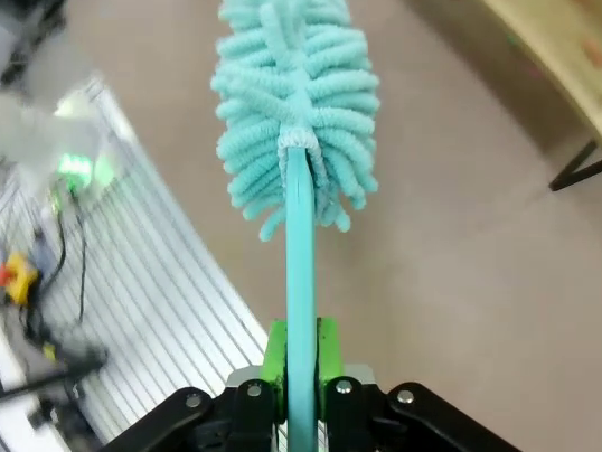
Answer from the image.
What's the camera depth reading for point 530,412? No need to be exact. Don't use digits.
Four hundred nineteen millimetres.
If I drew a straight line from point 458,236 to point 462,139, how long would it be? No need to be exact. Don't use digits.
One hundred eighteen millimetres.
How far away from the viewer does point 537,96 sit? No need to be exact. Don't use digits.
Four hundred forty millimetres.
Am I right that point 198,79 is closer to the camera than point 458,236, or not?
No.
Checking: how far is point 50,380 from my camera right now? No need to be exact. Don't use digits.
Four hundred fifty-nine millimetres.
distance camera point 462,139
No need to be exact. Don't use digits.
Four hundred fifty-nine millimetres.
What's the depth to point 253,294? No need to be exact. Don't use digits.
Five hundred millimetres.
